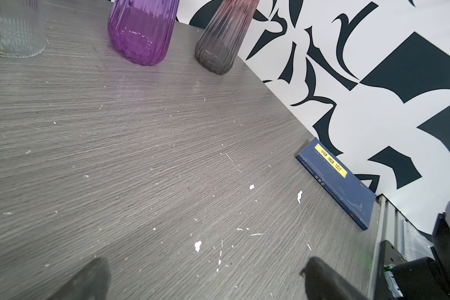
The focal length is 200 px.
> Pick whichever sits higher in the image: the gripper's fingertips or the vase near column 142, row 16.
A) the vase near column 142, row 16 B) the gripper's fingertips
A)
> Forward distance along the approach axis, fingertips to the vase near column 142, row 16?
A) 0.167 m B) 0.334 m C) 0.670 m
B)
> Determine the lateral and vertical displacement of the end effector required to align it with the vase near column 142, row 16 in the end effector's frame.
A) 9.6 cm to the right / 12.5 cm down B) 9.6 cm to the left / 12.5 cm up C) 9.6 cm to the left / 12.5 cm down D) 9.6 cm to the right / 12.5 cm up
B)
